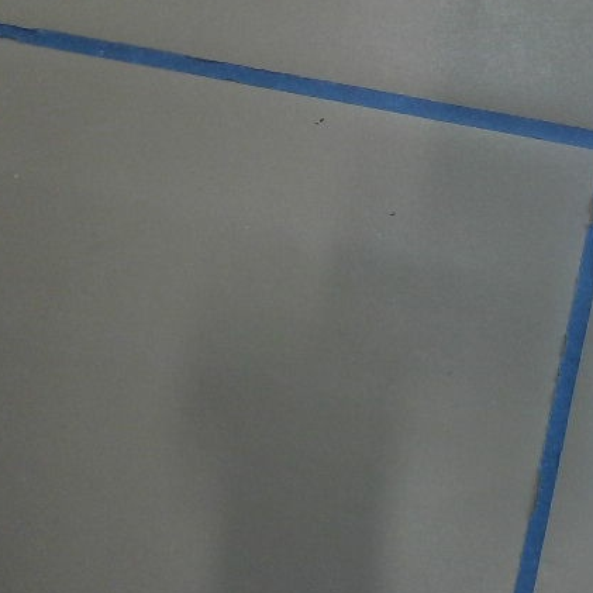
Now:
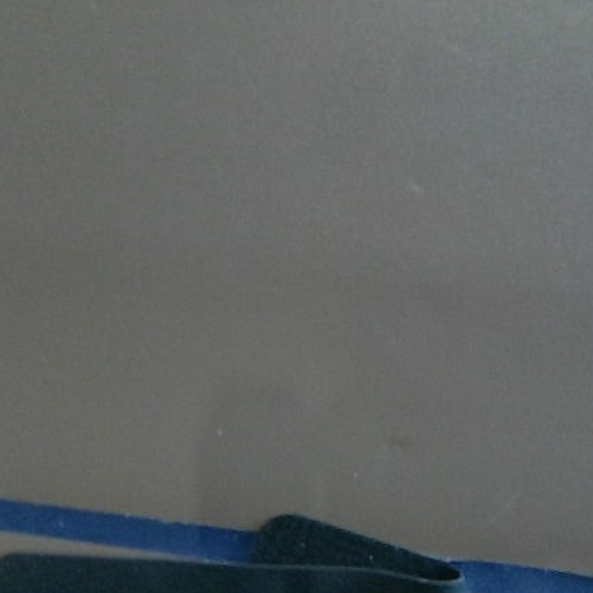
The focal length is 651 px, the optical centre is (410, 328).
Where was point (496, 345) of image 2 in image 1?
out of view
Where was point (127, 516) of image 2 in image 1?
out of view
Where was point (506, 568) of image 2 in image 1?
out of view
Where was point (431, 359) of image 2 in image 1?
out of view
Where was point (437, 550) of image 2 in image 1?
out of view
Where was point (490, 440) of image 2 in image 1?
out of view
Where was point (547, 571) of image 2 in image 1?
out of view
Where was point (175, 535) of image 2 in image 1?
out of view
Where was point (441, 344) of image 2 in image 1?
out of view
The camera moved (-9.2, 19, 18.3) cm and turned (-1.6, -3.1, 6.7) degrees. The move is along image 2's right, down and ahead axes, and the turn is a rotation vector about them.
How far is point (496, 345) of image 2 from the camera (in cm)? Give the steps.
In image 1: out of view, so can't triangulate
Depth ~ 18.3 cm
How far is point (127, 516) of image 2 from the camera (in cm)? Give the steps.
In image 1: out of view, so can't triangulate
Depth ~ 19.4 cm
